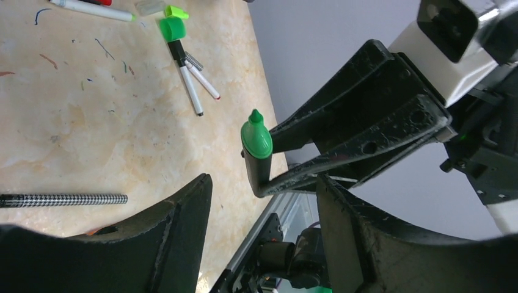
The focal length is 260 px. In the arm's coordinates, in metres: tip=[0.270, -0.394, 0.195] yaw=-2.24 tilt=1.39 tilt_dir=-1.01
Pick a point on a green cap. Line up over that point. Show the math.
Green cap: pixel (256, 137)
Going straight down, the gripper lands at: (86, 197)
Gap right in the picture ≈ -0.013 m (as if seen from straight overhead; perspective puts the point's pixel right of the landing spot)
Gap up in the picture ≈ 0.021 m
Picture right, in the arm's axes = (cos(yaw), sin(yaw)) = (cos(-2.24), sin(-2.24)) = (-0.620, -0.784)
Picture up, in the arm's axes = (-sin(yaw), cos(yaw)) = (0.784, -0.620)
Move = gap right × picture right + gap up × picture up = -0.013 × (-0.620, -0.784) + 0.021 × (0.784, -0.620) = (0.025, -0.003) m
New position = tip + move = (0.270, -0.394) + (0.025, -0.003) = (0.295, -0.397) m
Distance to move = √(0.025² + (-0.003)²) = 0.025 m
Lined up before moving (within 0.02 m)? 0.025 ≥ 0.02, so no
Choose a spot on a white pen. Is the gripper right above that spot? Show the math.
White pen: pixel (193, 69)
Going straight down, the gripper lands at: (86, 197)
Gap right in the picture ≈ 0.103 m
Gap up in the picture ≈ 0.190 m
Picture right, in the arm's axes = (cos(yaw), sin(yaw)) = (cos(-2.24), sin(-2.24)) = (-0.620, -0.784)
Picture up, in the arm's axes = (-sin(yaw), cos(yaw)) = (0.784, -0.620)
Move = gap right × picture right + gap up × picture up = 0.103 × (-0.620, -0.784) + 0.190 × (0.784, -0.620) = (0.085, -0.199) m
New position = tip + move = (0.270, -0.394) + (0.085, -0.199) = (0.355, -0.593) m
Distance to move = √(0.085² + (-0.199)²) = 0.216 m
Lined up (within 0.02 m)? 0.216 ≥ 0.02, so no
